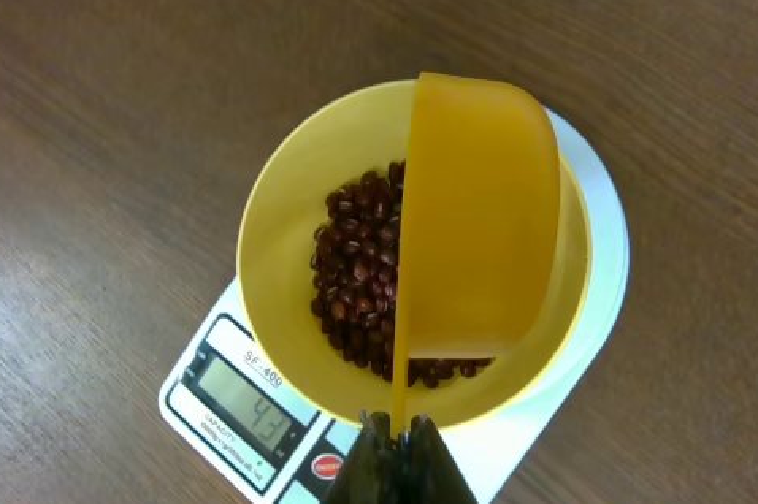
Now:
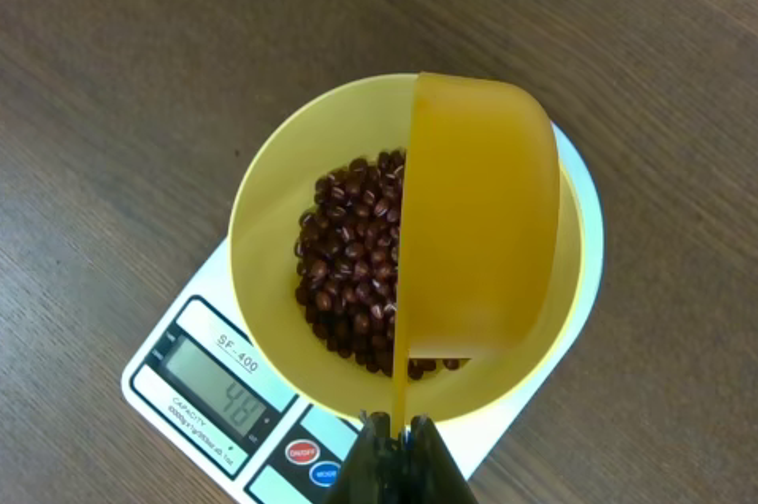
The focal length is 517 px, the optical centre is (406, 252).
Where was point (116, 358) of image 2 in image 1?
[155, 378]
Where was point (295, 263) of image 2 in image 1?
[312, 277]
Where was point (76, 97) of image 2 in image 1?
[119, 136]
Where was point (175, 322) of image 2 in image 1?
[205, 340]
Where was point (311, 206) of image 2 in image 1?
[325, 221]
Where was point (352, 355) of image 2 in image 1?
[368, 365]
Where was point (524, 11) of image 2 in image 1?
[535, 16]
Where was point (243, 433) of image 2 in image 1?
[271, 448]
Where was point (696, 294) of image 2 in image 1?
[740, 291]
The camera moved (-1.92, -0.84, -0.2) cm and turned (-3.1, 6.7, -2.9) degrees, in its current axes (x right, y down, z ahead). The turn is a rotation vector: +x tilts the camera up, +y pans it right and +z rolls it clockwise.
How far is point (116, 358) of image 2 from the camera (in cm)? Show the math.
In image 1: (155, 378)
Lens distortion: small
With the camera's turn undone = (155, 378) rotated by (3.1, -6.7, 2.9) degrees = (73, 341)
Parallax in x = 73 − 116 = -43 px
Pixels from centre = 73 − 406 = -333 px
Depth = (focal length × move right − pixels from centre × move ahead) / parallax = (517 × (-1.92) − (-333) × (-0.2)) / (-43) = (-992.64 − 66.6) / (-43) = -1059.24 / (-43) = 24.6 cm
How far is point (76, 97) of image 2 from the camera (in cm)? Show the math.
In image 1: (119, 136)
Lens distortion: small
With the camera's turn undone = (119, 136) rotated by (3.1, -6.7, 2.9) degrees = (37, 79)
Parallax in x = 37 − 76 = -39 px
Pixels from centre = 37 − 406 = -369 px
Depth = (focal length × move right − pixels from centre × move ahead) / parallax = (517 × (-1.92) − (-369) × (-0.2)) / (-39) = (-992.64 − 73.8) / (-39) = -1066.44 / (-39) = 27.3 cm
